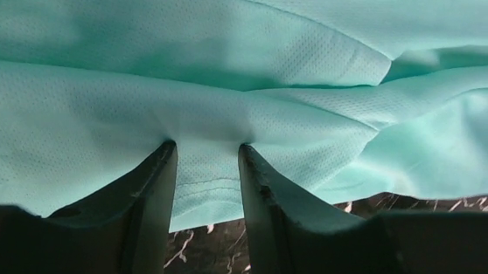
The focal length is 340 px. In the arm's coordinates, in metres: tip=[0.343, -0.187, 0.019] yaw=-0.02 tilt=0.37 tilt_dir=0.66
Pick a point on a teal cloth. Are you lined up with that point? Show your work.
Teal cloth: at (310, 30)
Spot straight below the gripper: (205, 153)
Gap right in the picture ≈ 0.042 m
Gap up in the picture ≈ 0.052 m
Picture right, in the arm's axes = (cos(yaw), sin(yaw)) = (cos(-0.02), sin(-0.02)) = (1.000, -0.020)
Picture up, in the arm's axes = (-sin(yaw), cos(yaw)) = (0.020, 1.000)
Move = gap right * picture right + gap up * picture up = 0.042 * (1.000, -0.020) + 0.052 * (0.020, 1.000) = (0.043, 0.051) m
Target = tip + move = (0.343, -0.187) + (0.043, 0.051) = (0.386, -0.136) m
Distance to move = sqrt(0.043^2 + 0.051^2) = 0.067 m
Lined up (within 0.02 m)? 0.067 >= 0.02, so no
